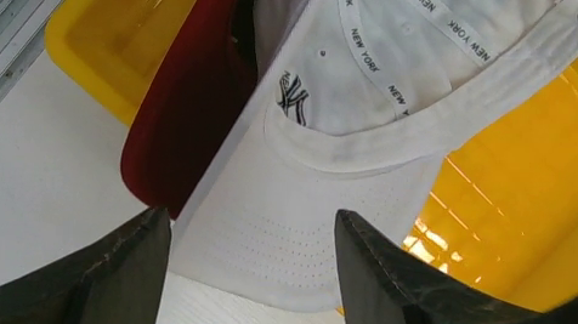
What is the depth gap between the gripper fingertips and the yellow tray at (545, 211), along the approach direction only? (in inches) No need to be exact. Digits only.
Answer:
5
lateral offset of the white cap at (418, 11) from the gripper fingers? (in inches) No need to be exact.
Answer:
4 right
How far is it, along the gripper's heading, from the fingertips to the white cap? (in inches) No need to be exact. Digits only.
Answer:
7
side-to-side offset of the yellow tray at (545, 211) from fingertips
(in inches) No need to be exact.
Answer:
8 right
